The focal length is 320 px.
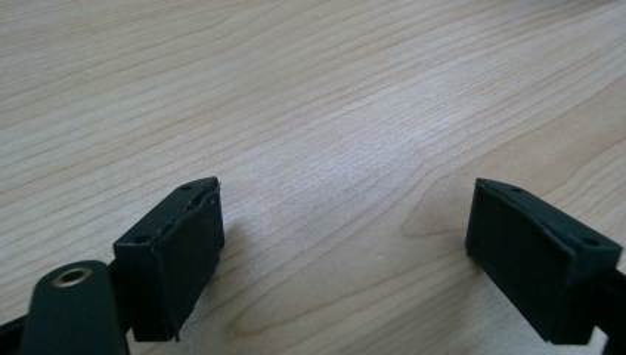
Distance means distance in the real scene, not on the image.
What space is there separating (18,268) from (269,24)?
137 millimetres

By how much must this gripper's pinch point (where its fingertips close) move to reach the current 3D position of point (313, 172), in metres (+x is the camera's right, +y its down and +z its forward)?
(-0.010, -0.008, 0.004)

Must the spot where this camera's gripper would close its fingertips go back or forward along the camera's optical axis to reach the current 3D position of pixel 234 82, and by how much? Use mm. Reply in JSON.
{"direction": "forward", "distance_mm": 24}

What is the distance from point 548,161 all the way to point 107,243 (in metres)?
0.158

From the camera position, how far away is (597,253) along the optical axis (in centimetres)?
5.7

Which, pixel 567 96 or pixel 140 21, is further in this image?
pixel 140 21

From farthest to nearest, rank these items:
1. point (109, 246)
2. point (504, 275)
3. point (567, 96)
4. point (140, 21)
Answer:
point (140, 21) → point (567, 96) → point (109, 246) → point (504, 275)

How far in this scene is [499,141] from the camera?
4.82 inches

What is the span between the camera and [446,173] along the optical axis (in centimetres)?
11.6

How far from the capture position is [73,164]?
11.7 cm

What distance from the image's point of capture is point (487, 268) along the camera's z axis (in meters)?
0.086

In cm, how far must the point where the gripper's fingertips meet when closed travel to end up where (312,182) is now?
1.1

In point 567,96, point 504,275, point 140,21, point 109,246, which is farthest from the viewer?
point 140,21

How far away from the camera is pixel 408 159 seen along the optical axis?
0.389ft

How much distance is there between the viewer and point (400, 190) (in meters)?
0.113

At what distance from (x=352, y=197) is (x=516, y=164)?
0.063 meters

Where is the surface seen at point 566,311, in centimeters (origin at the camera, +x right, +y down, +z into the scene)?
(4.9, 2.6, 6.1)

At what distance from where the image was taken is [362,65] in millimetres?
141

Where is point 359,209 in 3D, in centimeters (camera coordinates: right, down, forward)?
(1.6, 1.1, 10.9)

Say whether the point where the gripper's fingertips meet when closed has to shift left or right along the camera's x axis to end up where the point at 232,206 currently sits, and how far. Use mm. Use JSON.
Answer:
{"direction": "left", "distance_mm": 38}

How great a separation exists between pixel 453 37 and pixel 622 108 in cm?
7.4

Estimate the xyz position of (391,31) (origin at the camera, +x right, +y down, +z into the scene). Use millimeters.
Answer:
(39, -69, 152)

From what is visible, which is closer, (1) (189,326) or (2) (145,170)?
(1) (189,326)

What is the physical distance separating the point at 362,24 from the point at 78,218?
0.144m

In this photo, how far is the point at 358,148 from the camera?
0.121 m

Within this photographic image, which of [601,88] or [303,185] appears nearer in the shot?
[303,185]

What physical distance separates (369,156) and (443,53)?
0.067 m
